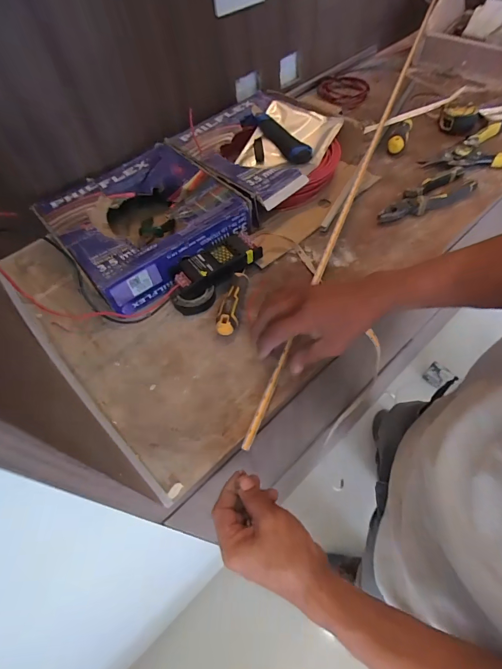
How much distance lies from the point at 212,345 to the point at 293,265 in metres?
0.193

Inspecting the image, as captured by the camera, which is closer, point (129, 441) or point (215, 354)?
point (129, 441)

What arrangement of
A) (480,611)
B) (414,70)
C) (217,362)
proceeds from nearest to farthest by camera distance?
(480,611) → (217,362) → (414,70)

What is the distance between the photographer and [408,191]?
24.20 inches

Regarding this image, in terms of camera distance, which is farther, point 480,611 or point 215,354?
point 215,354

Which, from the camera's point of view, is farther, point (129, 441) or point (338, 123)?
point (338, 123)

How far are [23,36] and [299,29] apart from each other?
2.000 feet

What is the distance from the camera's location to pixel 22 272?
0.613 m

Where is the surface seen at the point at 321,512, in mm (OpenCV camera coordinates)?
(251, 632, 1251)

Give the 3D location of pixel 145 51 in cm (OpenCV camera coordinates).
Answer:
(-19.9, -53.4, 66.6)

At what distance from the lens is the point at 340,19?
0.863 metres

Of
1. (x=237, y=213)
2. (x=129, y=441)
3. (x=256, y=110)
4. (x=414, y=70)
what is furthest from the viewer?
(x=414, y=70)

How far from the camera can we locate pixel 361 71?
93.0 centimetres

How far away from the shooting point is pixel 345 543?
1.195 m

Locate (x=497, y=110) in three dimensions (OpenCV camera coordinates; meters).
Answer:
(0.529, -0.481, 0.757)

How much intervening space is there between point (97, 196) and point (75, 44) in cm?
24.1

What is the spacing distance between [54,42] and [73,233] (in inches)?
11.93

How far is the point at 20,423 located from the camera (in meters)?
0.624

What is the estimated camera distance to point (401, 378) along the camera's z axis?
1404 millimetres

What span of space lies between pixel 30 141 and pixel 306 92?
25.46 inches

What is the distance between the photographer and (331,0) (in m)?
0.800

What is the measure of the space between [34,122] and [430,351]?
1.380 m

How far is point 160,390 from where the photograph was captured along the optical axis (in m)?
0.464
